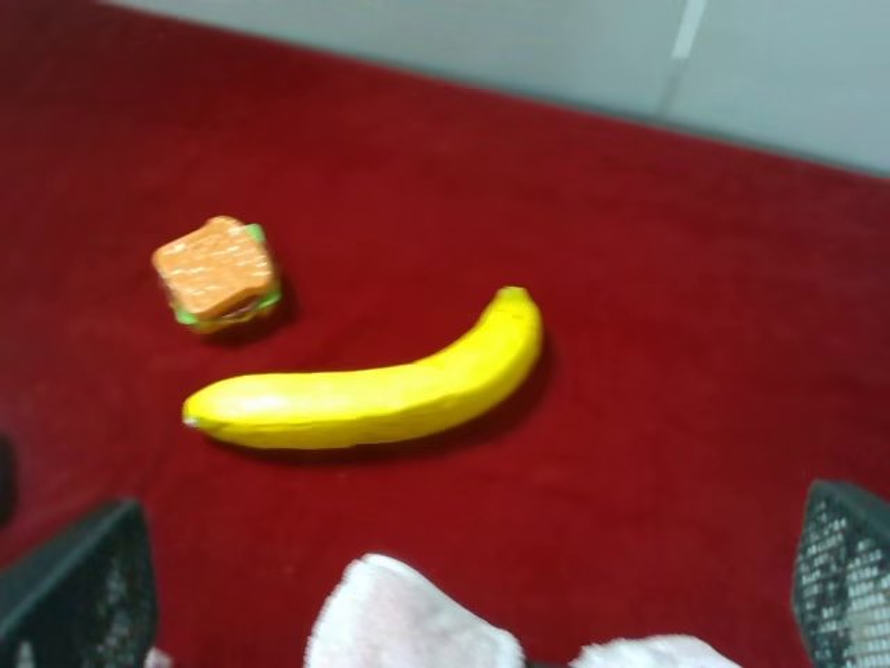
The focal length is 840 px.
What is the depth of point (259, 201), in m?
0.51
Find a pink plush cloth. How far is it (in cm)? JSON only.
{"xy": [403, 618], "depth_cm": 31.5}
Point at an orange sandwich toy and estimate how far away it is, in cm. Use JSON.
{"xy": [216, 272], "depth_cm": 44.7}
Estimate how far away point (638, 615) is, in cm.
39.9
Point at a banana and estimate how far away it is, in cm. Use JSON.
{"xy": [377, 390], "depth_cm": 40.7}
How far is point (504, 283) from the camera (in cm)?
48.5
